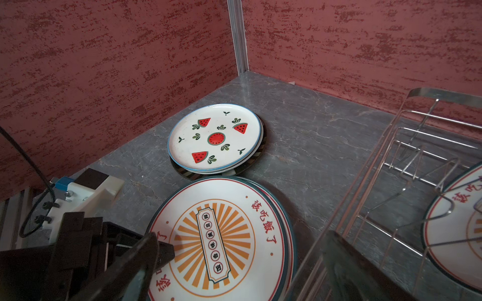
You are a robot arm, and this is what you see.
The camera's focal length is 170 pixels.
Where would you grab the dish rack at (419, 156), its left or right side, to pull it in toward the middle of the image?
left
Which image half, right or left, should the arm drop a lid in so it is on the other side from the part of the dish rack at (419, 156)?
left
